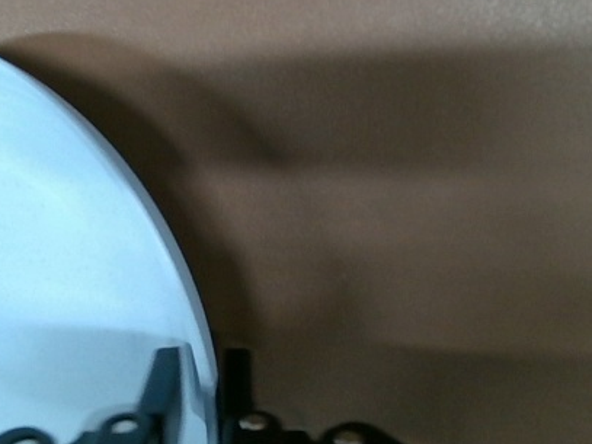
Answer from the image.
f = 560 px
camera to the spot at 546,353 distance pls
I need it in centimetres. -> 14.6 centimetres.
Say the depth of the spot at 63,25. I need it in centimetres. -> 16.1 centimetres.
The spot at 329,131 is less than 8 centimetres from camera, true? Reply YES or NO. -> NO.
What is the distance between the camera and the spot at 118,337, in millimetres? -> 175 millimetres.
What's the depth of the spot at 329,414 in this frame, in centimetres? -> 16.9 centimetres.
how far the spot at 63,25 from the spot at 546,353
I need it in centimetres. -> 16.0 centimetres.
